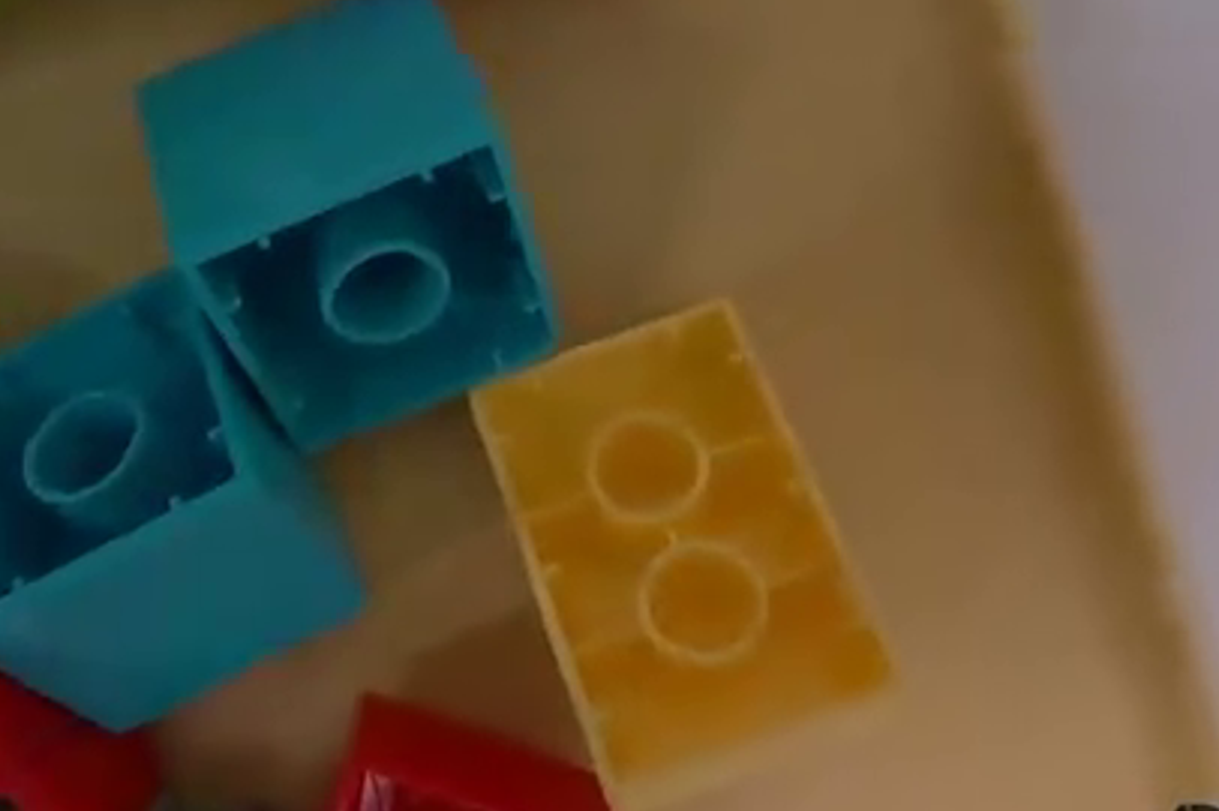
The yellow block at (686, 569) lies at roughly 0.12 metres from the camera.
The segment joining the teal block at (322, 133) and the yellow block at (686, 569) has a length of 0.06 metres.
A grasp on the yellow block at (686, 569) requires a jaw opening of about 0.03 metres.
